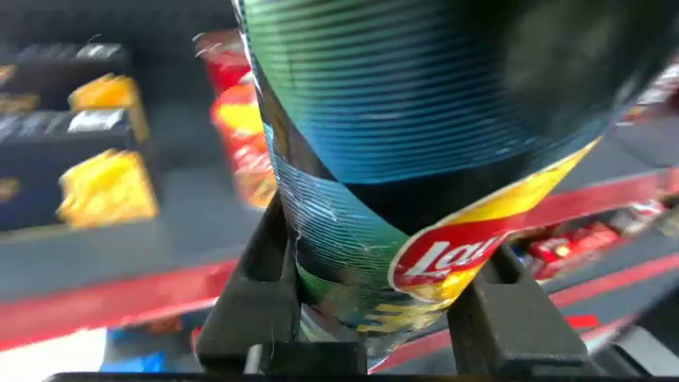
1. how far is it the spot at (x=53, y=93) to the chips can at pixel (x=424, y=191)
approx. 17.5 inches
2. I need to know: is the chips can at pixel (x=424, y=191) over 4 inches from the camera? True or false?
false
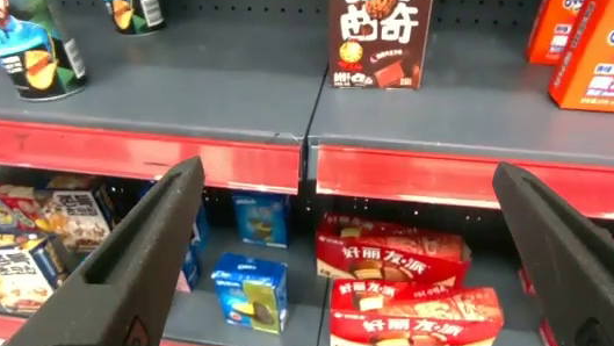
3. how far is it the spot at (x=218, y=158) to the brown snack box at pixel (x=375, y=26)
approx. 6.9 inches
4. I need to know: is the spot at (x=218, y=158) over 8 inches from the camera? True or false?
true
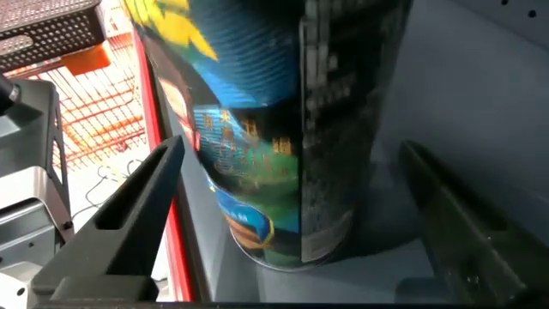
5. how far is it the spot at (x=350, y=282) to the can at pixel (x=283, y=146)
approx. 3.6 inches
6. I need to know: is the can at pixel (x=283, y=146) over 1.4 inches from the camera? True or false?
true
